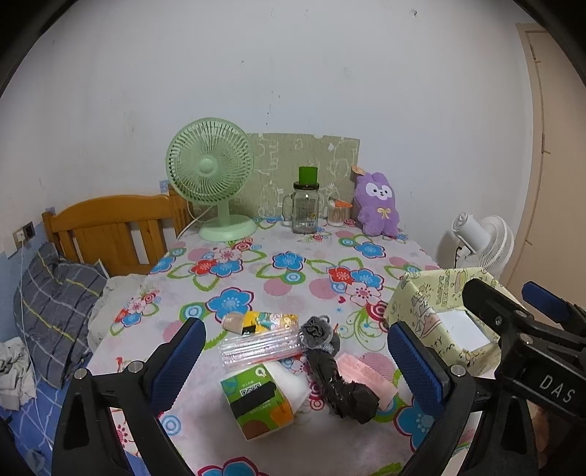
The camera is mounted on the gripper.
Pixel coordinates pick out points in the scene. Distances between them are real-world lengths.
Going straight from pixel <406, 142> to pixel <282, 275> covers 64cm.
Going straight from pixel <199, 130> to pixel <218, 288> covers 35cm.
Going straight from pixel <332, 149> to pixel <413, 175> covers 32cm.
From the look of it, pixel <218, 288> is 41cm from the camera.
